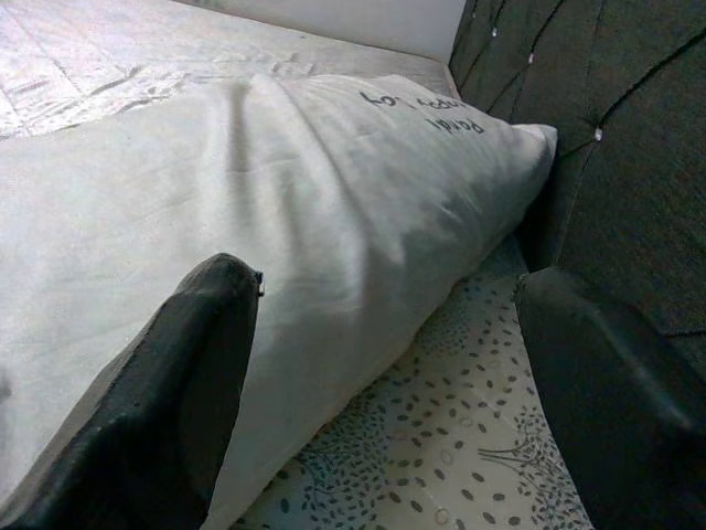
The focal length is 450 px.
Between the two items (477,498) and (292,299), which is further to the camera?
(477,498)

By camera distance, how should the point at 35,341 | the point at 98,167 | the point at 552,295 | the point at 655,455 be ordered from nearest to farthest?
the point at 655,455 → the point at 552,295 → the point at 35,341 → the point at 98,167

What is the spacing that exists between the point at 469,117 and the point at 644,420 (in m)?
0.45

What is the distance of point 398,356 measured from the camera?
0.32 m

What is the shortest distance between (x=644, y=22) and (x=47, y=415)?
20.48 inches

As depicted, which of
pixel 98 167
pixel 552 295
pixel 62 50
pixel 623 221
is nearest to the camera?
pixel 552 295

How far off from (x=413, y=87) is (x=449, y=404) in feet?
1.09

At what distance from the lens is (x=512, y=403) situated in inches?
14.59

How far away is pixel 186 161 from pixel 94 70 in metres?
0.70

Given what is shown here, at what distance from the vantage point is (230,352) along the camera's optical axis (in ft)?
0.26

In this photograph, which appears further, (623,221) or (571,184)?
(571,184)

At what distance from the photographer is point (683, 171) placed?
0.32 m

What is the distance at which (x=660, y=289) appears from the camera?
0.32 m

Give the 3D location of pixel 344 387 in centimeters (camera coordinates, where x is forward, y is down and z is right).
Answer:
(25.4, 7.1, -0.5)

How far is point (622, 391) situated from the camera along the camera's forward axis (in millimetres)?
66

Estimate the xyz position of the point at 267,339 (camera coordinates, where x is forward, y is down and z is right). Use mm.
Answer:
(204, 36, -39)

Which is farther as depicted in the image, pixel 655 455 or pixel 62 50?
pixel 62 50

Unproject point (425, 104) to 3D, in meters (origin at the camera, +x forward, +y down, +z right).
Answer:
(0.451, -0.155, 0.071)

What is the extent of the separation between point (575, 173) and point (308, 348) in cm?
38.1

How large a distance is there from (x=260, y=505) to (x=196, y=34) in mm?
1129

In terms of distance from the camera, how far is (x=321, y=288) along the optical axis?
0.774ft

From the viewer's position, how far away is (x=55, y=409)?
16.7 centimetres

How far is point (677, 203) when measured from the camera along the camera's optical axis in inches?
12.65
